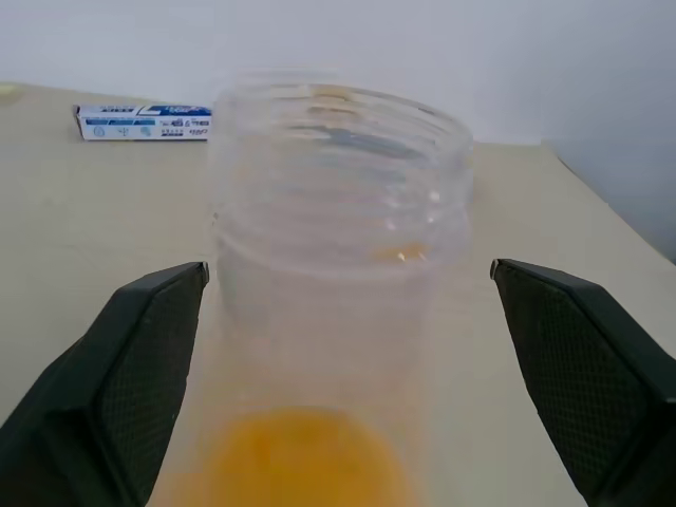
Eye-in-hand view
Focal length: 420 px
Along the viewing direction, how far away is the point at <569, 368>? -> 7.2cm.
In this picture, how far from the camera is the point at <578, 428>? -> 7.0cm.
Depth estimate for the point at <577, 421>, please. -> 7.0cm.
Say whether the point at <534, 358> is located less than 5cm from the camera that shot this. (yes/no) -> No.
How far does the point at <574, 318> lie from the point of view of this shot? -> 7.1cm.
